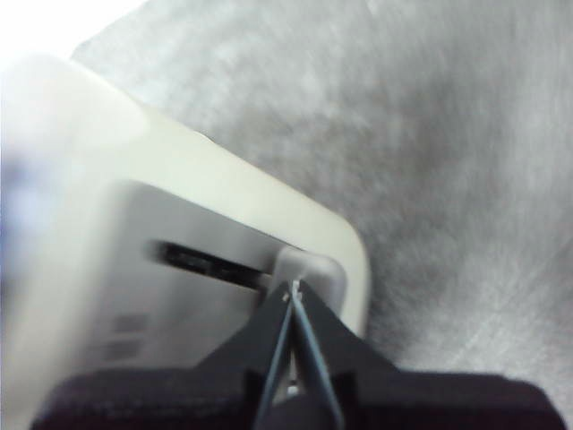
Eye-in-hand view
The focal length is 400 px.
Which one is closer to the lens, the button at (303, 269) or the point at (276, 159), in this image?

the button at (303, 269)

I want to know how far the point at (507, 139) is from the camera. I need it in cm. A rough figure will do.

20 cm

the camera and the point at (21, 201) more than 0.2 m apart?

no

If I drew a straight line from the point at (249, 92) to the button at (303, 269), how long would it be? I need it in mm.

249 mm

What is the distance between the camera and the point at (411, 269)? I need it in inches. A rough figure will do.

8 in

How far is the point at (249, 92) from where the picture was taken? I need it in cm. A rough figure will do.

37 cm

